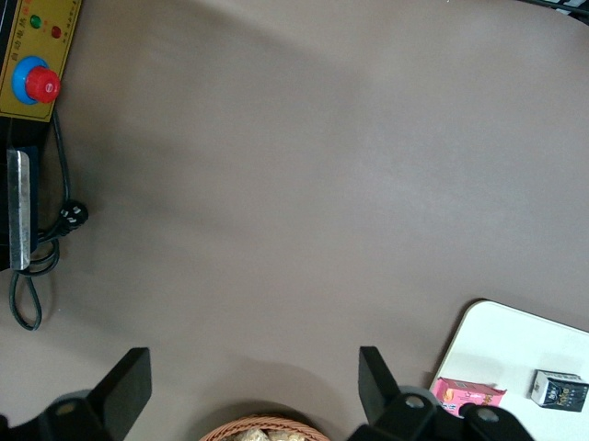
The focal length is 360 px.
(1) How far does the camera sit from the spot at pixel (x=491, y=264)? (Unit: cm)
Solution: 53.1 centimetres
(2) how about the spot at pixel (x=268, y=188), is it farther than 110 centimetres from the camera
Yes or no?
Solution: no
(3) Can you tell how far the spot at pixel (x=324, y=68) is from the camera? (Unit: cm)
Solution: 48.6 centimetres
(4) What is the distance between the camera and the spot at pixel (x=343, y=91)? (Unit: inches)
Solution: 19.3 inches
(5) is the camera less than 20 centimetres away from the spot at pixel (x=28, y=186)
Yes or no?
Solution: no
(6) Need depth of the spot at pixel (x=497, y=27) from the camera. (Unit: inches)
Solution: 18.7 inches
